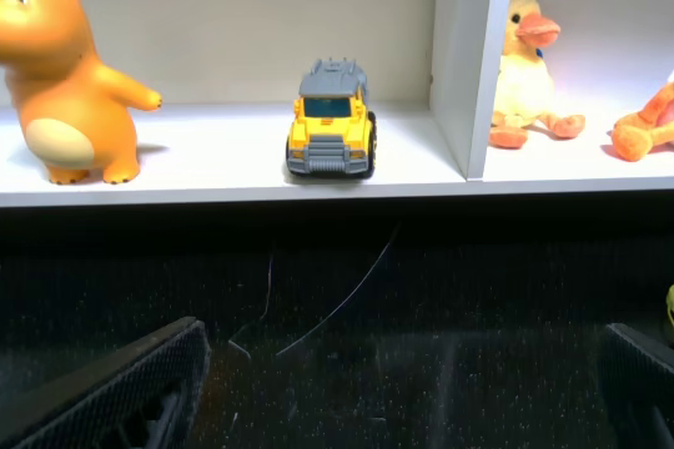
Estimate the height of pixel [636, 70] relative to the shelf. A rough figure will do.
Pixel [636, 70] is 0.04 m above the shelf.
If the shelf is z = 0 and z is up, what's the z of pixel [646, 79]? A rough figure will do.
Measured up from the shelf, pixel [646, 79] is at 0.03 m.
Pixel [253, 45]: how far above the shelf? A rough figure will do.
Relative to the shelf, the height of pixel [253, 45] is 0.06 m.
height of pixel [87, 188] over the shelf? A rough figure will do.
Relative to the shelf, the height of pixel [87, 188] is 0.00 m.
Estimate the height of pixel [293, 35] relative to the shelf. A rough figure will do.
Relative to the shelf, the height of pixel [293, 35] is 0.07 m.
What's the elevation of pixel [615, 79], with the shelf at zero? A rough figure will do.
Measured up from the shelf, pixel [615, 79] is at 0.03 m.
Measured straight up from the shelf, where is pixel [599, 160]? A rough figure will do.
Pixel [599, 160] is 0.00 m above the shelf.
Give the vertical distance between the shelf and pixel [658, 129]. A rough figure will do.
Measured up from the shelf, pixel [658, 129] is at 0.02 m.
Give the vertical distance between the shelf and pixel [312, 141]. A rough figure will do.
Relative to the shelf, the height of pixel [312, 141] is 0.03 m.
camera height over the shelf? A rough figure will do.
The camera is 0.14 m above the shelf.
